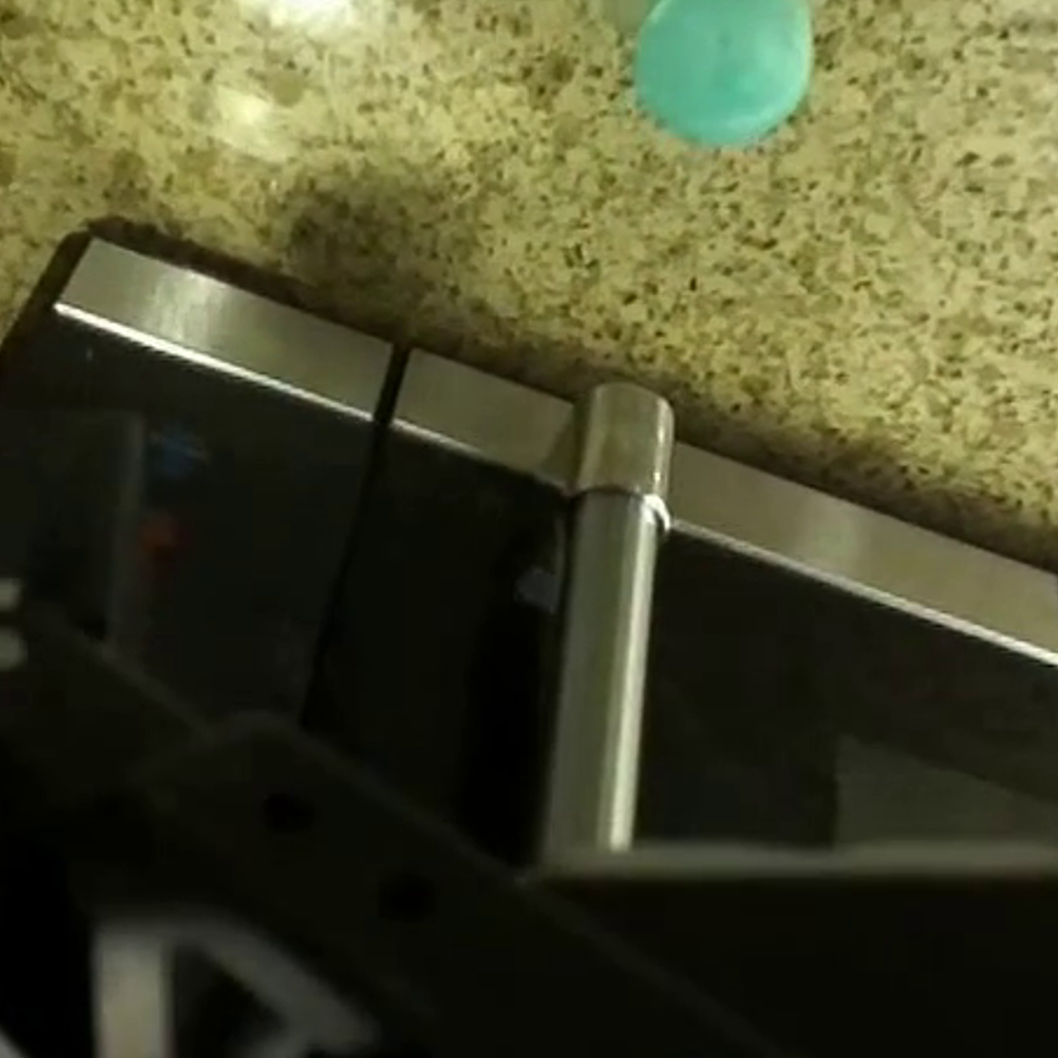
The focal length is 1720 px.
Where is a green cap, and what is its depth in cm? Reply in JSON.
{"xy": [722, 59], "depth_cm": 22.2}
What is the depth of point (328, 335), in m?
0.373
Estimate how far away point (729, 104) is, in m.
0.225
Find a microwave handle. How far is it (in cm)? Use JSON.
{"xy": [609, 626], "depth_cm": 28.9}
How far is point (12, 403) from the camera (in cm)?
33.7
